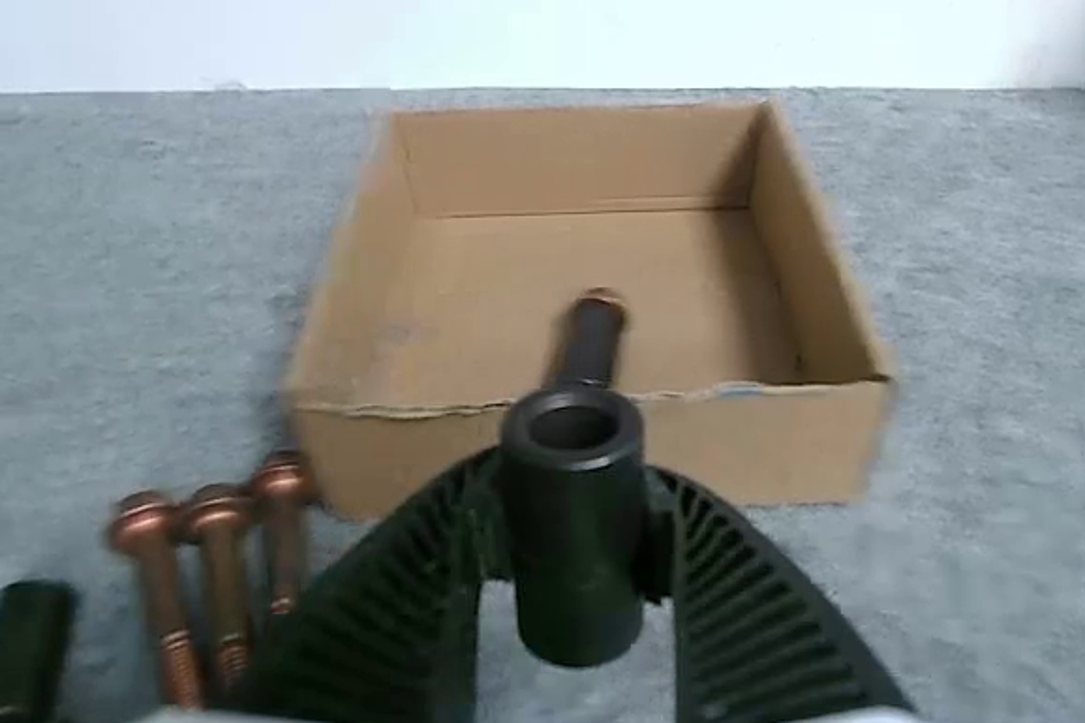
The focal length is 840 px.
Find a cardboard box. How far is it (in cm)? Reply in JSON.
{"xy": [490, 215], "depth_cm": 36.0}
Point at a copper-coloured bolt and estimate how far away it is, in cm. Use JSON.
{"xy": [282, 483], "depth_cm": 23.8}
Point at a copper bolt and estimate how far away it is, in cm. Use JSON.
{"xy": [139, 530], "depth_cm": 22.7}
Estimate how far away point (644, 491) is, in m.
0.117
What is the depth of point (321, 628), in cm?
8.6
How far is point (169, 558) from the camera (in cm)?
22.6
